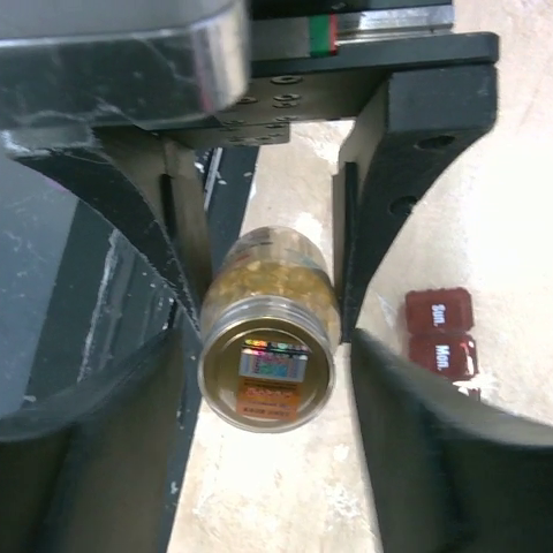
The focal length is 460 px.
Using a camera-centered coordinate system with x right, y down, z forward, where is the lid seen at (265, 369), in mm?
Answer:
(-1, 24, 129)
Where is the bottle located with respect to the camera? Answer as x, y, z in mm, with axes x right, y down, z forward.
Answer:
(1, 12, 127)
